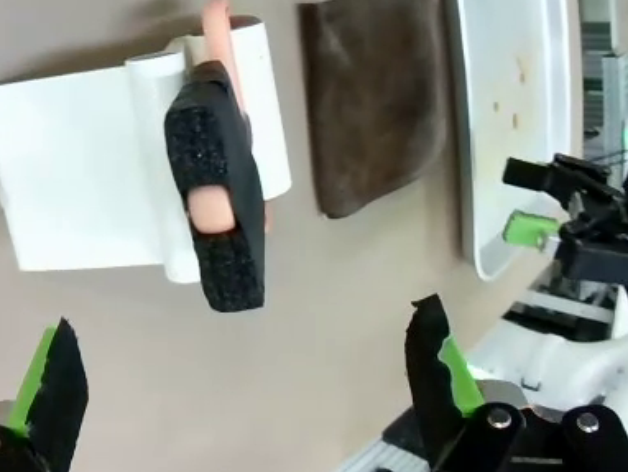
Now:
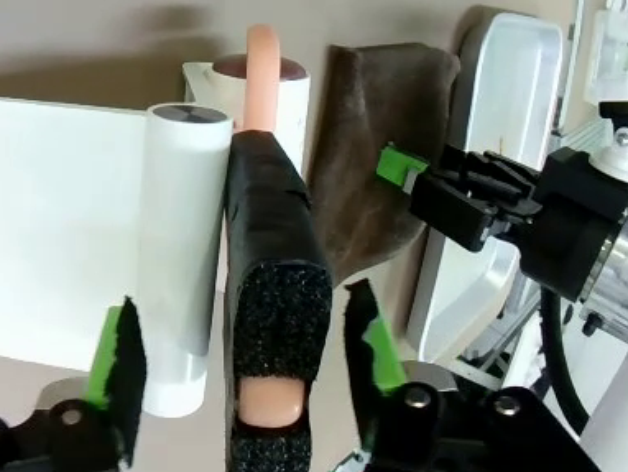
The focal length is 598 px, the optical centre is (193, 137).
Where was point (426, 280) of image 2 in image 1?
[464, 197]
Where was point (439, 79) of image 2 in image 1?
[416, 13]
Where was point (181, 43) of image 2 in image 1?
[170, 24]
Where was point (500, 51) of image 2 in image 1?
out of view
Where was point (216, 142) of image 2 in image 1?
[172, 69]
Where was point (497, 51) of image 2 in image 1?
out of view
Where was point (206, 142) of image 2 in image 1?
[165, 71]
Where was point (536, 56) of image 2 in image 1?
out of view
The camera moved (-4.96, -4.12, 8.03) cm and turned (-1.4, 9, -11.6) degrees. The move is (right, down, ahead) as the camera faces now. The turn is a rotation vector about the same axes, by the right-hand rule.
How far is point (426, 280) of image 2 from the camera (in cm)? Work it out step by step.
Same point in image 1: (464, 197)
Lens distortion: too large to triangulate
Estimated depth: about 51.9 cm
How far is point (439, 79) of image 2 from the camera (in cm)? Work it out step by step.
Same point in image 1: (416, 13)
Lens distortion: too large to triangulate
Estimated depth: about 42.2 cm
